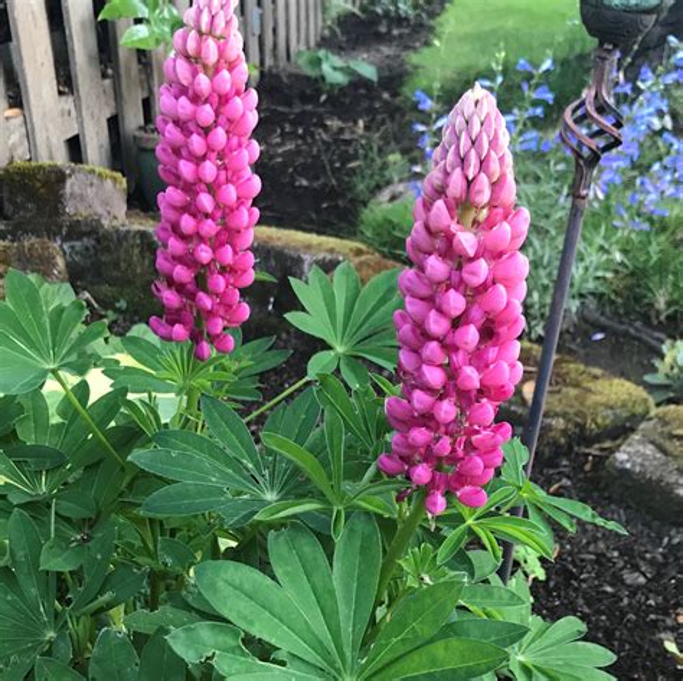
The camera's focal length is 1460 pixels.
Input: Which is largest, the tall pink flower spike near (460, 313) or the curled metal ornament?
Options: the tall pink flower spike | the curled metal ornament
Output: the tall pink flower spike
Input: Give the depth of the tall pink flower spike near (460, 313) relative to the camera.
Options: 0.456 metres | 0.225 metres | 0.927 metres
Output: 0.927 metres
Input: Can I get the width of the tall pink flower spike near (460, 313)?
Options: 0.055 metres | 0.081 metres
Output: 0.081 metres
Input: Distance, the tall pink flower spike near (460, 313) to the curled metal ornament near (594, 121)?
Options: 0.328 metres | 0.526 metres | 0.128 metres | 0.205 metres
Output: 0.328 metres
